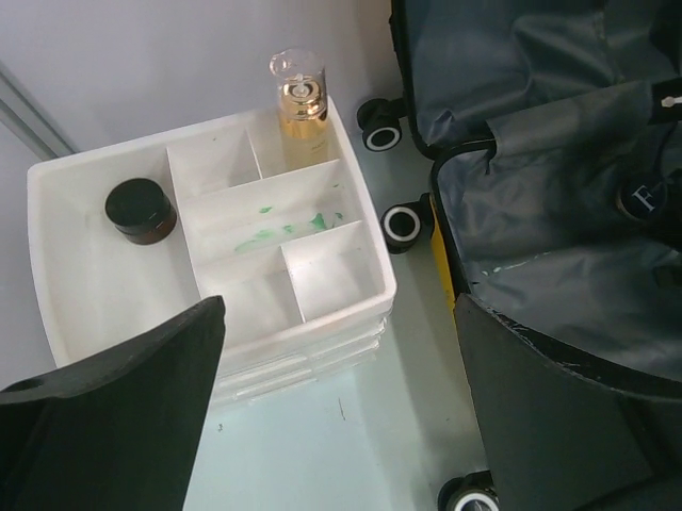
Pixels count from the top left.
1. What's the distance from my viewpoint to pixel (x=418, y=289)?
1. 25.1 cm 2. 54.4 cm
2
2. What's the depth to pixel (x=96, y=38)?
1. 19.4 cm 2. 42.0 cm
2
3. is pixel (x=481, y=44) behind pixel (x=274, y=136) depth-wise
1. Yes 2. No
1
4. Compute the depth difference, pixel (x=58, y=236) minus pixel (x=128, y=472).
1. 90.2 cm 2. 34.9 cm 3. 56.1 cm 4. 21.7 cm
4
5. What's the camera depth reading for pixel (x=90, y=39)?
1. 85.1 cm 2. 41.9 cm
2
